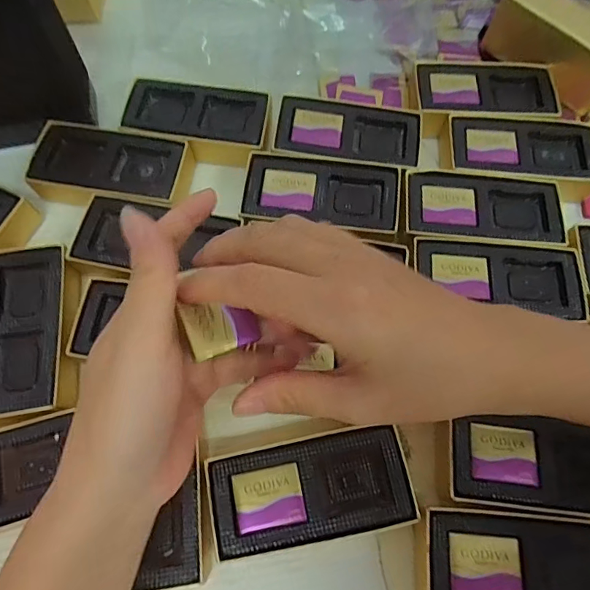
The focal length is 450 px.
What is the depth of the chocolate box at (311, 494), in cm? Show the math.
Edges: (210, 511), (407, 470)
Physical size ≈ 12.2 cm
Size in pixels = sqrt((407 - 210)^2 + (511 - 470)^2) = 201 px
Distance from the camera = focal length * physical size / size in pixels = 450 * 12.2 / 201 = 27.3 cm
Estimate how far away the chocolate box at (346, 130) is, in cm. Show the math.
Edges: (277, 122), (419, 141)
Physical size ≈ 11.6 cm
Size in pixels = sqrt((419 - 277)^2 + (141 - 122)^2) = 143 px
Distance from the camera = focal length * physical size / size in pixels = 450 * 11.6 / 143 = 36.5 cm
